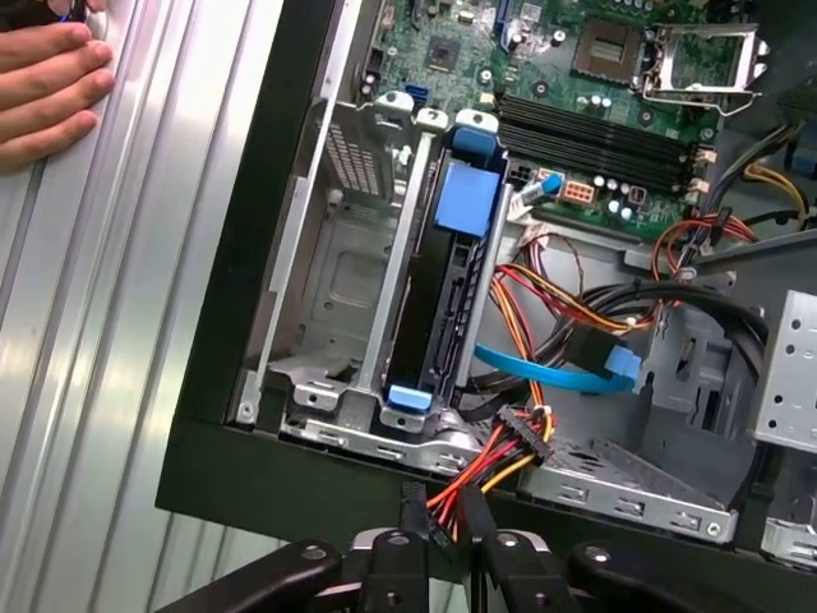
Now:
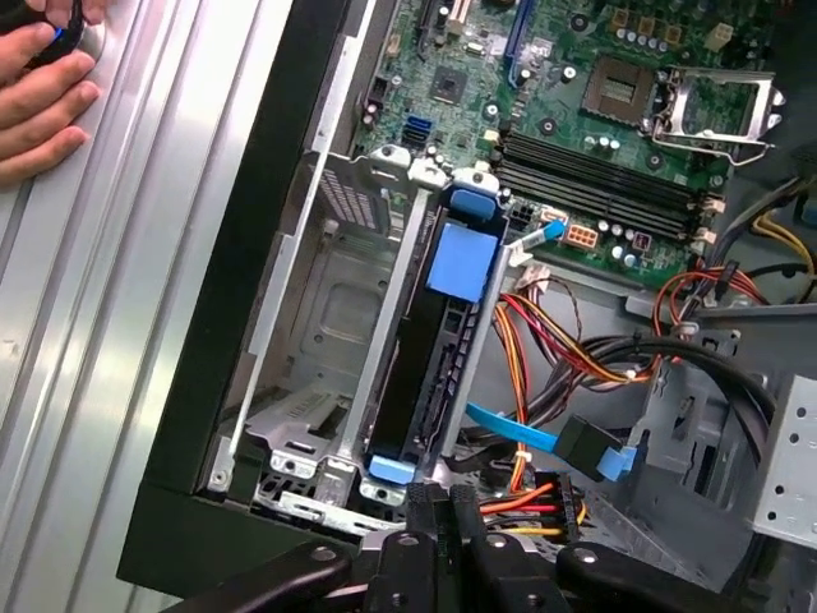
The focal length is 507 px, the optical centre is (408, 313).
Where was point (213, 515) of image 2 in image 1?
[244, 443]
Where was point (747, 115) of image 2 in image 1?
[734, 67]
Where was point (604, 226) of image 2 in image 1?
[600, 181]
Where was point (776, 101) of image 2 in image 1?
[761, 51]
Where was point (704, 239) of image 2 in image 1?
[697, 189]
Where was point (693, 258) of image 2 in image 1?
[688, 209]
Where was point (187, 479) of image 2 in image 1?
[217, 411]
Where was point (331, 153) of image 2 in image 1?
[338, 102]
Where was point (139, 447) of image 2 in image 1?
[159, 420]
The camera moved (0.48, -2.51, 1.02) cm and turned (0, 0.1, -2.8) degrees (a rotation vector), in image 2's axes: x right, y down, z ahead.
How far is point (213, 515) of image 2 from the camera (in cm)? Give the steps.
Same point in image 1: (244, 443)
Lens distortion: small
Without the rotation = (244, 443) rotated by (0, -0.1, 2.8) degrees = (237, 435)
Parallax in y = 435 − 515 = -80 px
Pixels from centre = 435 − 313 = 122 px
Depth = (focal length × move down − pixels from centre × move ahead) ÷ parallax = (507 × (-2.51) − 122 × 1.02) ÷ (-80) = (-1272.57 − 124.44) ÷ (-80) = -1397.01 ÷ (-80) = 17.5 cm
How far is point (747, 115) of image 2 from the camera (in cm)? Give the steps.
Same point in image 1: (734, 67)
Lens distortion: small
Without the rotation = (734, 67) rotated by (0, -0.1, 2.8) degrees = (744, 83)
Parallax in y = 83 − 115 = -32 px
Pixels from centre = 83 − 313 = -230 px
Depth = (focal length × move down − pixels from centre × move ahead) ÷ parallax = (507 × (-2.51) − (-230) × 1.02) ÷ (-32) = (-1272.57 − (-234.6)) ÷ (-32) = -1037.97 ÷ (-32) = 32.4 cm
